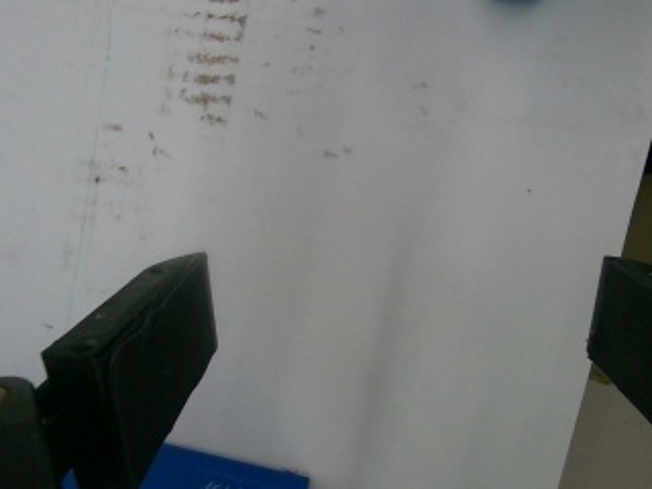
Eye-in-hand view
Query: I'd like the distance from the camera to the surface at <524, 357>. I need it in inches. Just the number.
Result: 9.1
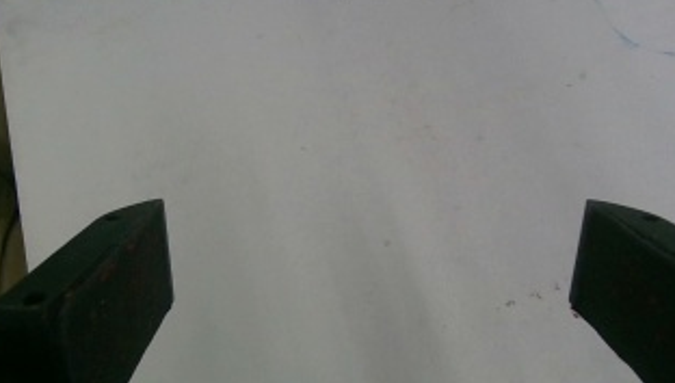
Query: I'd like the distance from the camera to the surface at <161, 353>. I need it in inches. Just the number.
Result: 8.0
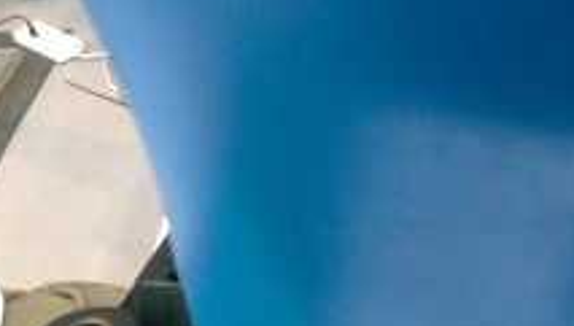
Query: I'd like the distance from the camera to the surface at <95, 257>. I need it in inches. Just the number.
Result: 44.9
